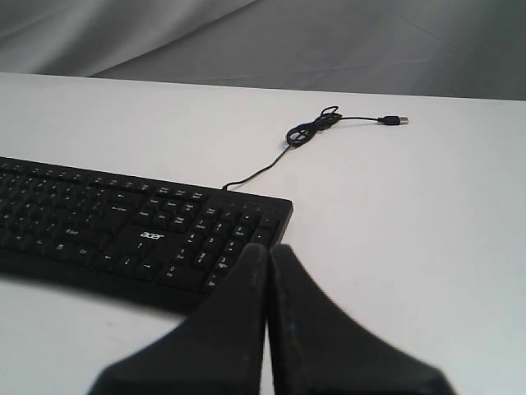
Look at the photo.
left/right distance from the fingertips to the keyboard at [156, 243]
Write numbers in words.
Answer: Left: nine centimetres.
depth of the keyboard at [156, 243]
Write numbers in words.
Answer: Thirty-seven centimetres.
